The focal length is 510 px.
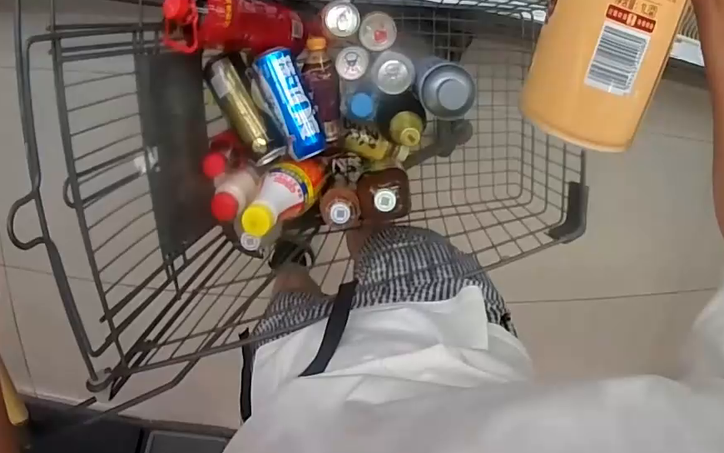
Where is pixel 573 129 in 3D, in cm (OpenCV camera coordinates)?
(12.6, -5.8, 28.5)

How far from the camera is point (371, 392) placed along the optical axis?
382 millimetres

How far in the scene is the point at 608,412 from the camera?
0.763ft

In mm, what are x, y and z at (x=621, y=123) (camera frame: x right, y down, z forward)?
(153, -60, 270)

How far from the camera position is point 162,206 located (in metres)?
0.635

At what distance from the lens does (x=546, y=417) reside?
246 millimetres

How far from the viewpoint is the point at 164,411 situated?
166.4 centimetres

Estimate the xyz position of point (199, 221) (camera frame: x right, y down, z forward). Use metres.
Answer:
(-0.240, -0.003, 0.725)

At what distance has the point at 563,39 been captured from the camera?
10.29 inches

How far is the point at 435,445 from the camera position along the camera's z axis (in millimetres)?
265

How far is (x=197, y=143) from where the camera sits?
0.709m

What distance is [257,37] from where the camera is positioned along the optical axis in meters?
0.675
